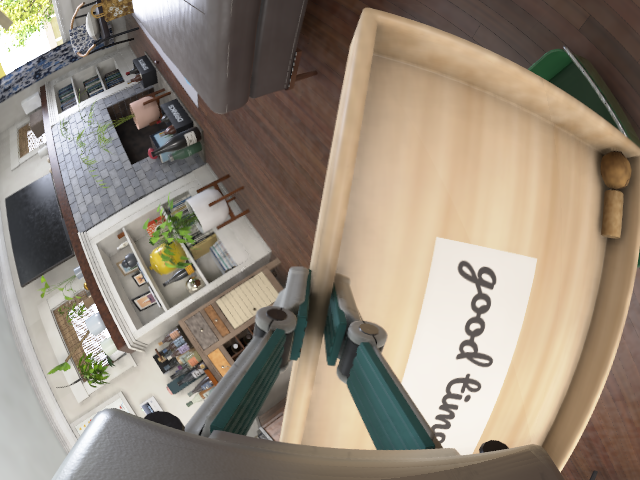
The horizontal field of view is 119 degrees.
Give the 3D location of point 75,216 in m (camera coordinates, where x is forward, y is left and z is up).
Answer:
(2.164, 2.202, 0.212)

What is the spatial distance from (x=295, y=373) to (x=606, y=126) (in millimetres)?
309

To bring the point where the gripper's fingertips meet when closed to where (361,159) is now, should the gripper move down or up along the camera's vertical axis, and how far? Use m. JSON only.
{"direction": "up", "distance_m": 0.085}

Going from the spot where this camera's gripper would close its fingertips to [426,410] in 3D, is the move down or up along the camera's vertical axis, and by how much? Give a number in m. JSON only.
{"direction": "down", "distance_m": 0.100}

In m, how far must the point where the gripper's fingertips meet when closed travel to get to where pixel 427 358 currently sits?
0.10

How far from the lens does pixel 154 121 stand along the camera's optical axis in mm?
2587

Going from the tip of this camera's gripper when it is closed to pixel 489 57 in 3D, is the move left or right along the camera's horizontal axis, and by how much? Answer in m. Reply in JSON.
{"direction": "right", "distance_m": 0.112}

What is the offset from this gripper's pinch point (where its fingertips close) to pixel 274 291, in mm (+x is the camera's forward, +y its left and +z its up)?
(2135, 344, -357)

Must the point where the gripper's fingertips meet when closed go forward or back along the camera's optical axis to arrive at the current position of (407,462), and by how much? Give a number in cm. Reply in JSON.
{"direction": "back", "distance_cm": 12.4}

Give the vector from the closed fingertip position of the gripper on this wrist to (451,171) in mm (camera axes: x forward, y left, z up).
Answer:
(28, -93, 81)

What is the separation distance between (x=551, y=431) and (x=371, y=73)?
39.1 cm

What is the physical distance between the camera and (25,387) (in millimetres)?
1522

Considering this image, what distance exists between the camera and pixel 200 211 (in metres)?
2.10

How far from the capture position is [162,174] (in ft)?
8.37

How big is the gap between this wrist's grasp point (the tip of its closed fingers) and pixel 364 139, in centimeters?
10.6

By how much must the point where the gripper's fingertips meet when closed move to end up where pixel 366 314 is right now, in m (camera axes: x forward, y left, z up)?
(0.028, -0.032, -0.015)

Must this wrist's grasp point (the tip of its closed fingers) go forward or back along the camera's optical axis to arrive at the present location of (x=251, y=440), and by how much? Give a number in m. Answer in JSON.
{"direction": "back", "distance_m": 0.119}

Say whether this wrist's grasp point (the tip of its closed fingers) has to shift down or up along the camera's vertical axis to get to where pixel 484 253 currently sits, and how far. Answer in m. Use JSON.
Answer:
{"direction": "up", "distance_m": 0.024}

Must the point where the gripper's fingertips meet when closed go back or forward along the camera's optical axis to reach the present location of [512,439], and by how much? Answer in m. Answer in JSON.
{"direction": "forward", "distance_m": 0.052}

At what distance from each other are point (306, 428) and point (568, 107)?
0.32 meters
